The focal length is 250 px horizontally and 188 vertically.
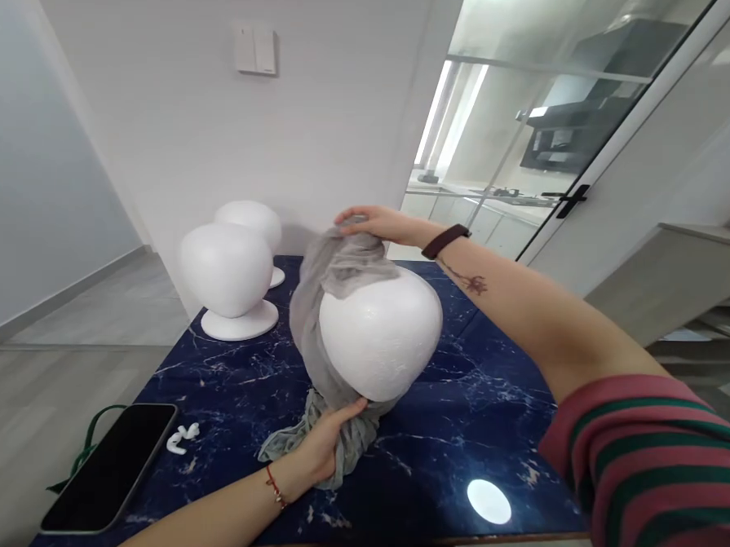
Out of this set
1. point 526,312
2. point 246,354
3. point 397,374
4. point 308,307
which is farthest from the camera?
point 246,354

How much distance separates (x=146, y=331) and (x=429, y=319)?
171.4 centimetres

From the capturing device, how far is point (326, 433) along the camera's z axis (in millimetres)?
302

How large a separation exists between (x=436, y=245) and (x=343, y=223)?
147mm

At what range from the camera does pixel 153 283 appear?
167.3 cm

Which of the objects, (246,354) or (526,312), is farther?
(246,354)

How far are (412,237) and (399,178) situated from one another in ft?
1.699

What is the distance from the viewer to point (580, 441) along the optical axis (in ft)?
0.645

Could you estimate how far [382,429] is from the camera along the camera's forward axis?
1.239ft

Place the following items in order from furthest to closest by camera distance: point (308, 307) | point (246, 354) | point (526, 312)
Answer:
point (246, 354) → point (308, 307) → point (526, 312)

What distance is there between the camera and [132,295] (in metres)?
1.598

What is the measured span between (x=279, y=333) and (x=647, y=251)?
134.7cm

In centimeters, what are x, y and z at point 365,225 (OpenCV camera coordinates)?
(-0.1, -8.7, 35.0)

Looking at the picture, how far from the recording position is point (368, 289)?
0.937ft

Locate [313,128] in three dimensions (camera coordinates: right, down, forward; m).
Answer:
(-0.182, -0.674, 0.883)

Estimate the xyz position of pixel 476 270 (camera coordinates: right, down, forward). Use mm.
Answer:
(118, -4, 289)

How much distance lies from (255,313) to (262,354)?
4.40 inches

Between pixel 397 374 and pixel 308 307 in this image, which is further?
pixel 308 307

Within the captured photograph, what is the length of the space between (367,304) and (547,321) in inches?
6.50

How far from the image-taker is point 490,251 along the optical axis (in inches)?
11.19

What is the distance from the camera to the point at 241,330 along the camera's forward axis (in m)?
0.489

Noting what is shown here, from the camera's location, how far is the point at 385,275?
29.3 cm
